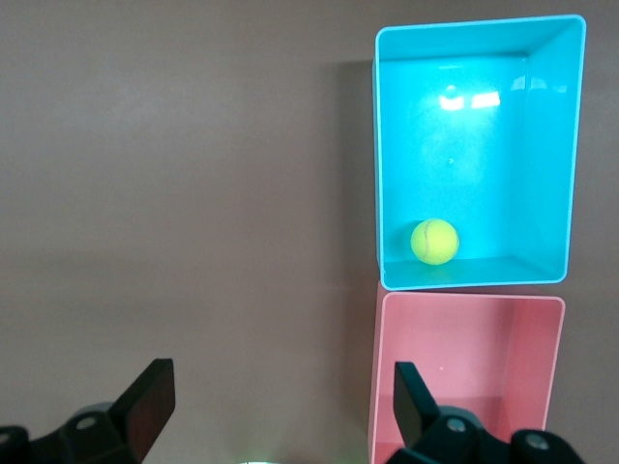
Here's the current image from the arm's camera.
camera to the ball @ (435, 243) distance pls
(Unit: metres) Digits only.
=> 0.496
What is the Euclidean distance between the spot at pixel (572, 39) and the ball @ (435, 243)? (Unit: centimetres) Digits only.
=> 27.9
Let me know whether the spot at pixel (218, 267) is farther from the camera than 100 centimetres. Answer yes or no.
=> No.
